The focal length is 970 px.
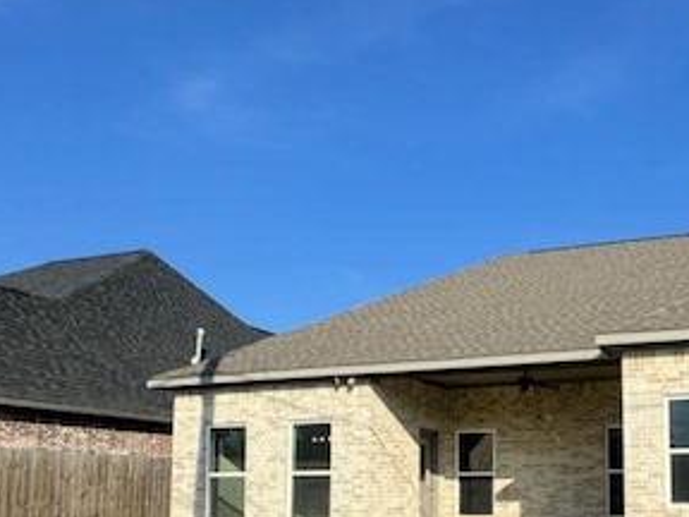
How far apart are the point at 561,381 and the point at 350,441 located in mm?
3825

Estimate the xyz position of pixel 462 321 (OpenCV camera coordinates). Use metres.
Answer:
(2.03, 1.09, 16.40)

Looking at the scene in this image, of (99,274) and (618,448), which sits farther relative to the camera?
(99,274)

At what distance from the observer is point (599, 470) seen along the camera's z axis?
1602 cm

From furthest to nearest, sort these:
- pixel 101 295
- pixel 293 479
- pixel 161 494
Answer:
pixel 101 295
pixel 161 494
pixel 293 479

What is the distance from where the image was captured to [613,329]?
13248mm

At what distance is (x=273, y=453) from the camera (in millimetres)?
16214

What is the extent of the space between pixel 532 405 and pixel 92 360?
9.72m

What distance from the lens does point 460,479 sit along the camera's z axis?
17.4m

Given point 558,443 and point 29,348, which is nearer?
point 558,443

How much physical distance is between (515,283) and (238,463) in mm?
6105

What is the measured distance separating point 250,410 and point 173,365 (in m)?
7.60

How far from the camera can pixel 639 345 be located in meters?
12.5

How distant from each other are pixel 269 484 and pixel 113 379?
633 cm

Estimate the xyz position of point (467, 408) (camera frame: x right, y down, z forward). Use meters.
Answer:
(2.27, 2.76, 17.59)

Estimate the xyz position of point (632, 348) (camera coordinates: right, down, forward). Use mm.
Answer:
(3860, 1206, 12568)

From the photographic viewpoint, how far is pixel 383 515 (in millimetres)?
15213

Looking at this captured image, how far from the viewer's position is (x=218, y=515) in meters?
16.6

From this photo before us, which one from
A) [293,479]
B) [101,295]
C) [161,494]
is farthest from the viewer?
[101,295]

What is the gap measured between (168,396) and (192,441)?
18.4 feet

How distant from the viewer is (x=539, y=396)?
16.8m

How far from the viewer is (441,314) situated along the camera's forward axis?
17155 mm

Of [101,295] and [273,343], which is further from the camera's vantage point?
[101,295]
